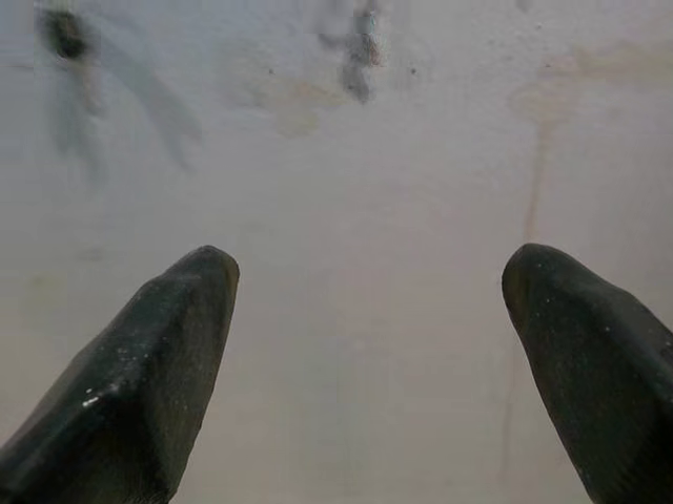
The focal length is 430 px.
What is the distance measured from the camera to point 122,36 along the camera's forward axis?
29.8 cm

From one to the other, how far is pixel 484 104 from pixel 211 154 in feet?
0.715

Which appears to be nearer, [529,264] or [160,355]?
[160,355]

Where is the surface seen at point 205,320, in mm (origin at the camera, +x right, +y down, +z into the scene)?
(-25, 14, 80)

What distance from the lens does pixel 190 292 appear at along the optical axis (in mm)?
76

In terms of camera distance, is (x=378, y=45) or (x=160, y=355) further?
(x=378, y=45)

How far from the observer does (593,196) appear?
0.356 m

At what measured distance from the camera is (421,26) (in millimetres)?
291

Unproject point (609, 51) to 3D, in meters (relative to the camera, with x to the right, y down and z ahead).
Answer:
(0.192, -0.138, 0.296)

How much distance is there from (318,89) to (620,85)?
8.73 inches

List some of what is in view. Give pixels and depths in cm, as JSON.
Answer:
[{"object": "black key", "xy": [64, 32], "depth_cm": 29.6}]

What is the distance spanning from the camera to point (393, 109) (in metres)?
0.323

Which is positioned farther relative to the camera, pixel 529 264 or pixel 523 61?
pixel 523 61

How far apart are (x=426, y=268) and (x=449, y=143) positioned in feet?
0.406

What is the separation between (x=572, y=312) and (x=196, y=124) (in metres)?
0.319

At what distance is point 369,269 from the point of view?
1.338 feet

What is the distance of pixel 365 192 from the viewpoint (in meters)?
0.363

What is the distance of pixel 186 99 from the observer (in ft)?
1.058
